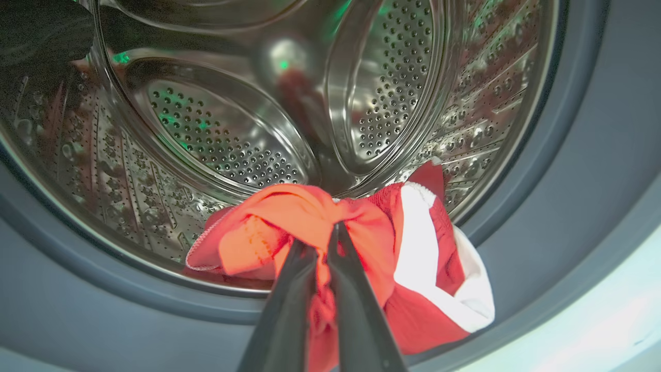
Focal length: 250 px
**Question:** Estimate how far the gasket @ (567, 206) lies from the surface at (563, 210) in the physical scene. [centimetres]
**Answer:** 0.2

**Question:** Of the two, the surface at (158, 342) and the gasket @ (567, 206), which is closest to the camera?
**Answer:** gasket @ (567, 206)

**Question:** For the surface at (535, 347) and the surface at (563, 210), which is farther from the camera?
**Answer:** surface at (535, 347)

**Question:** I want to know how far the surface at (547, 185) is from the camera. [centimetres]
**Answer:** 11.8

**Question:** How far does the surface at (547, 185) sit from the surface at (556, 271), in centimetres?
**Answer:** 4.0

